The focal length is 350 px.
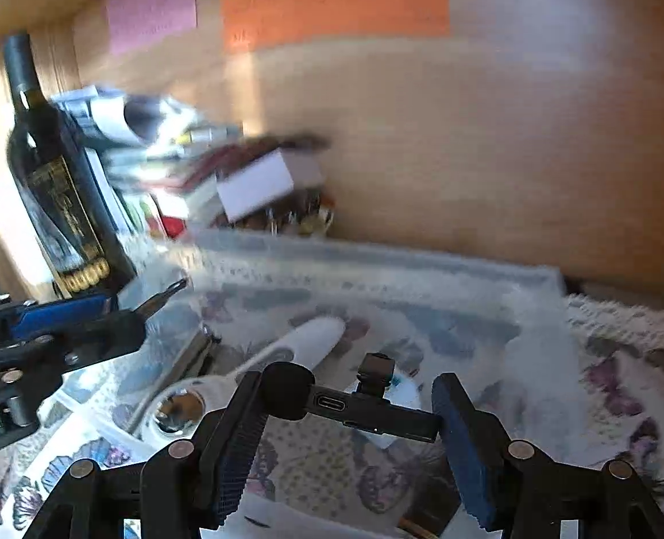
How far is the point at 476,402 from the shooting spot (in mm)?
195

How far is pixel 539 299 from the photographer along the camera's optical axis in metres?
0.253

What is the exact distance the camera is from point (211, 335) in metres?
0.254

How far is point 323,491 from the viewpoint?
0.524 feet

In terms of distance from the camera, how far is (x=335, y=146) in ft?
1.031

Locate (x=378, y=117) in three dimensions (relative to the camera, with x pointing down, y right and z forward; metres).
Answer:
(-0.132, 0.039, 0.285)

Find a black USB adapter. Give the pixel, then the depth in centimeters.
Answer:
(378, 415), 10.4 centimeters

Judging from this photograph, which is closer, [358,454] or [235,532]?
[235,532]

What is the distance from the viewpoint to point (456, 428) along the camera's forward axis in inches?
3.49

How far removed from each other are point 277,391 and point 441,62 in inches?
10.35

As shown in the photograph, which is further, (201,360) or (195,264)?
(195,264)

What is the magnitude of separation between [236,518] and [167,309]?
0.607 ft

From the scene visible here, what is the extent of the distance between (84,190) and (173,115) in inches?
4.65

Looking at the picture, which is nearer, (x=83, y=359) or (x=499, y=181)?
(x=83, y=359)

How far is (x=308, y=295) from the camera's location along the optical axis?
28.9 centimetres

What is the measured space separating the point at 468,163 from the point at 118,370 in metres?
0.334

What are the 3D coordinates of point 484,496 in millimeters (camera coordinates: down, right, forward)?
(49, 33, 61)

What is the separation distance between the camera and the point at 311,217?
0.301 metres
